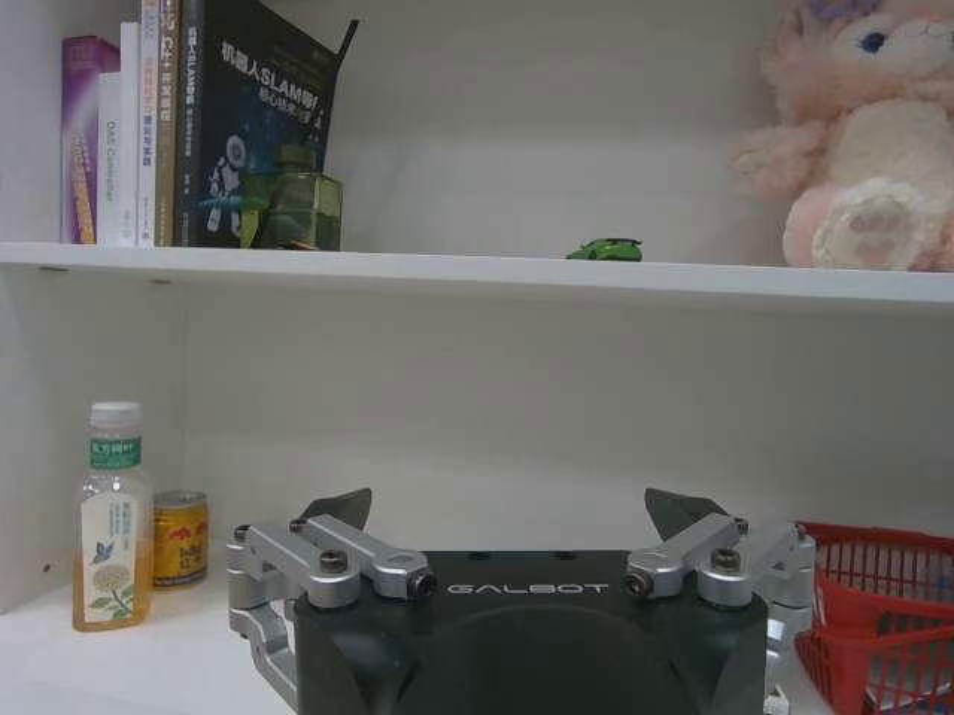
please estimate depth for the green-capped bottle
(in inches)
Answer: approximately 20 inches
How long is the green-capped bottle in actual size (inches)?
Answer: approximately 8 inches
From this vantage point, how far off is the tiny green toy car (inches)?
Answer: approximately 17 inches
